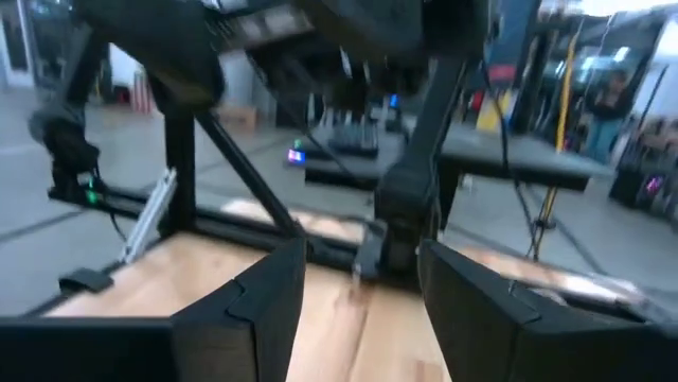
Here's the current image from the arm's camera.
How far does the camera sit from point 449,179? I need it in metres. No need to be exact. 0.74 m
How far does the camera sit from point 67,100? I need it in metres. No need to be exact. 0.57 m
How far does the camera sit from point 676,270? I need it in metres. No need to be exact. 2.13 m
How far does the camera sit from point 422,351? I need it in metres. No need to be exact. 0.38 m
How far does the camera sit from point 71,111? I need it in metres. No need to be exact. 0.57 m
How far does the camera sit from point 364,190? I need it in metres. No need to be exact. 0.75 m
